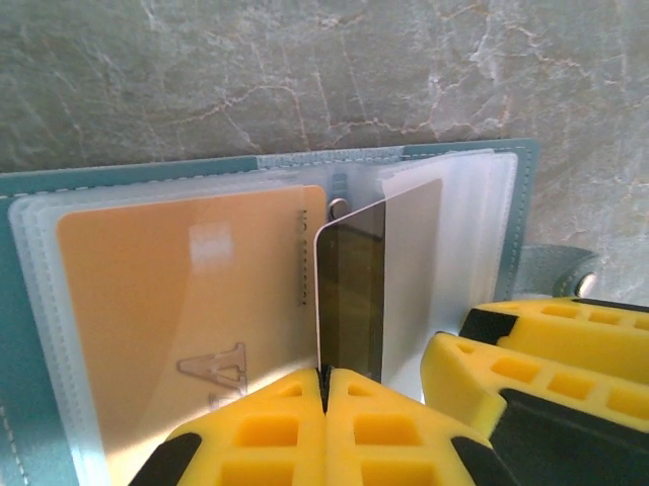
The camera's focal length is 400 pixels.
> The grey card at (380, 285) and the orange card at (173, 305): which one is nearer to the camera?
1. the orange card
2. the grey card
1
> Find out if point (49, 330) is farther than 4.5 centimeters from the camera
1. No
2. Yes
2
